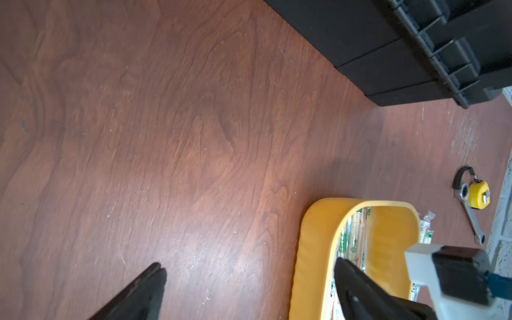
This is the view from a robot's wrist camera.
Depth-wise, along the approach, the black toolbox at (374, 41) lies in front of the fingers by 147 millimetres.
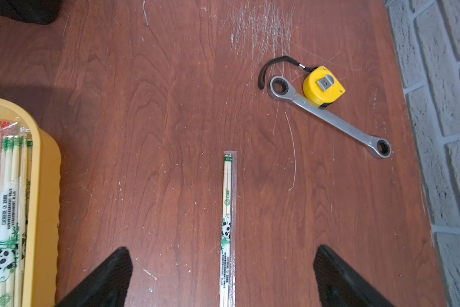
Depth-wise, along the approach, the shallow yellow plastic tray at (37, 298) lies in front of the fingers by 37 millimetres.
